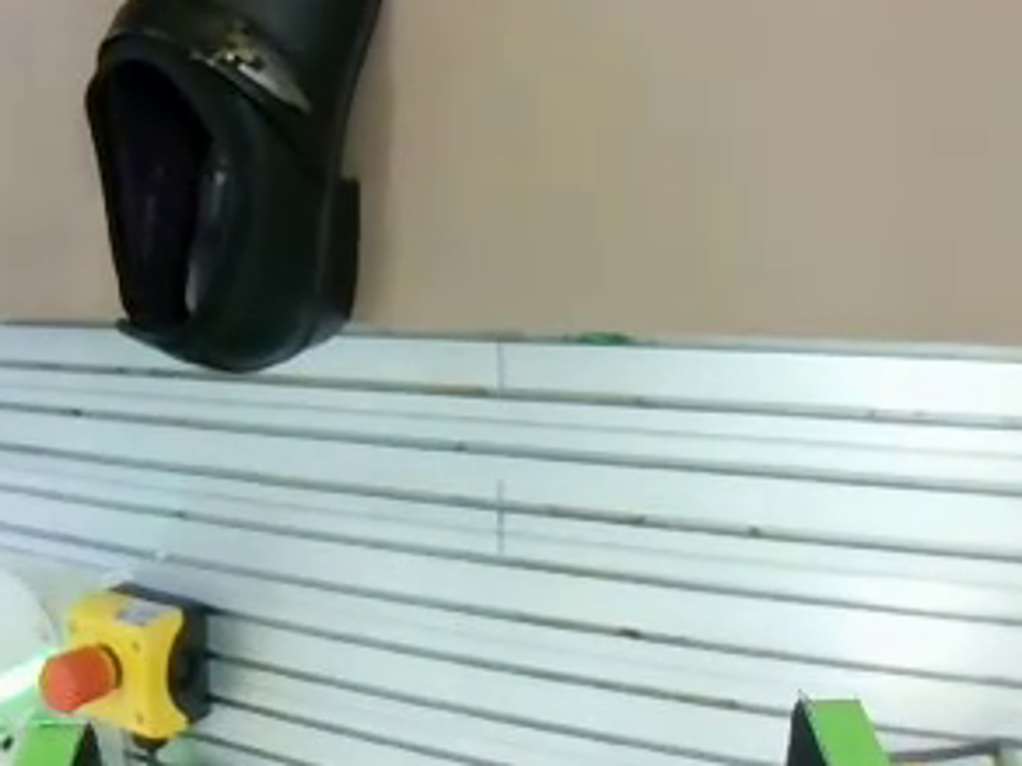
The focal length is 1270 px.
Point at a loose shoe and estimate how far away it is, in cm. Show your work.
Position in the image: (239, 40)
Edges: (106, 31), (364, 56)
Size in the image = sqrt((364 - 106)^2 + (56 - 31)^2) = 259 px
Physical size: about 10.2 cm
Distance from the camera = focal length * physical size / size in the image = 1270 * 10.2 / 259 = 50.0 cm
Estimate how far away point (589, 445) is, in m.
0.635
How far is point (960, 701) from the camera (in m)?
0.546
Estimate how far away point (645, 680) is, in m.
0.633
